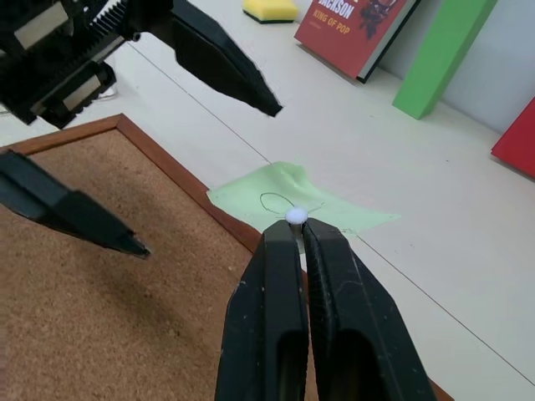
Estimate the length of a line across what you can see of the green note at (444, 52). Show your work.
Real size ≈ 5.7 cm
Edges: (424, 41), (461, 62)
Apparent size = sqrt((461 - 424)^2 + (62 - 41)^2) = 43 px
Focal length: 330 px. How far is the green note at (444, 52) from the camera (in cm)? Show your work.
Depth = focal length * real size / apparent size = 330 * 5.7 / 43 = 43.7 cm
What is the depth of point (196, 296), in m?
0.207
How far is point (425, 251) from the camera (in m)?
0.295
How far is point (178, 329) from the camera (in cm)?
19.0
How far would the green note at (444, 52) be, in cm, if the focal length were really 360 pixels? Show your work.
Depth = focal length * real size / apparent size = 360 * 5.7 / 43 = 47.7 cm
